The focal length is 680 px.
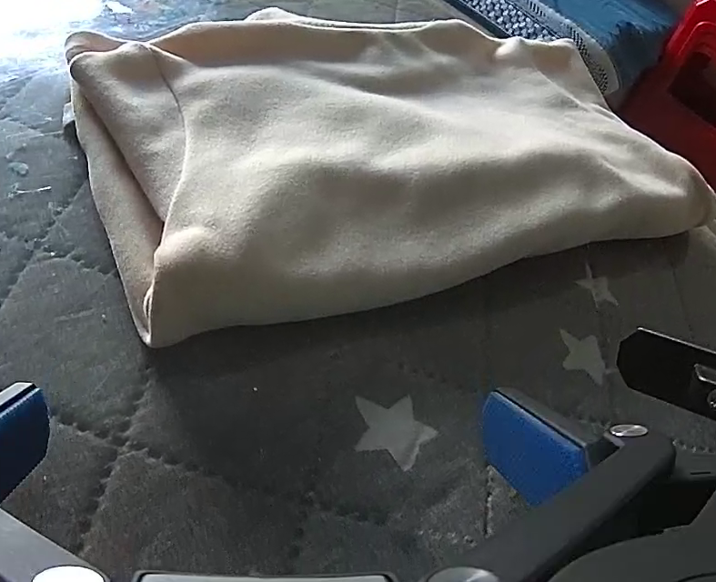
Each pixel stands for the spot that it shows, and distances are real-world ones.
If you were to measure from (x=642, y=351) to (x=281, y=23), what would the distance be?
0.699 feet

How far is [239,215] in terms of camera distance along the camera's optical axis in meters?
0.211

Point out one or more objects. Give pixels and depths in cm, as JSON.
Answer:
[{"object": "cream fleece garment", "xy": [355, 152], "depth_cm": 25.6}]

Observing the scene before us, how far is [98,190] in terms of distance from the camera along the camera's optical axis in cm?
22.5

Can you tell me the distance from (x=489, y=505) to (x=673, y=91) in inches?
67.38

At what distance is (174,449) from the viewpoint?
0.585 ft

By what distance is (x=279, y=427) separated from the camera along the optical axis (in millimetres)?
193

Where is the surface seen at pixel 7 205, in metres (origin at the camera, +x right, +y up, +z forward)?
(-0.123, 0.029, 0.216)

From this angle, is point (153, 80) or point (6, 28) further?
point (6, 28)

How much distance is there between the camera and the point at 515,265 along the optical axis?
275mm

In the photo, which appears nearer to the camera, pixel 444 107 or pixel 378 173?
pixel 378 173

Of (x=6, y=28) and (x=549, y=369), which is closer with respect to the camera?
(x=549, y=369)

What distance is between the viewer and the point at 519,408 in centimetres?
12.9

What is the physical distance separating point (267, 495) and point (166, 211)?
10.0cm

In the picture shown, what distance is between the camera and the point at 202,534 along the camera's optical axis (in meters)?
0.165

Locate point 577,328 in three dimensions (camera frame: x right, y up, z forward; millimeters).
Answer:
(87, -16, 259)

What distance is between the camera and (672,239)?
1.077 feet

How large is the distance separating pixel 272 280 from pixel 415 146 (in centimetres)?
9.9
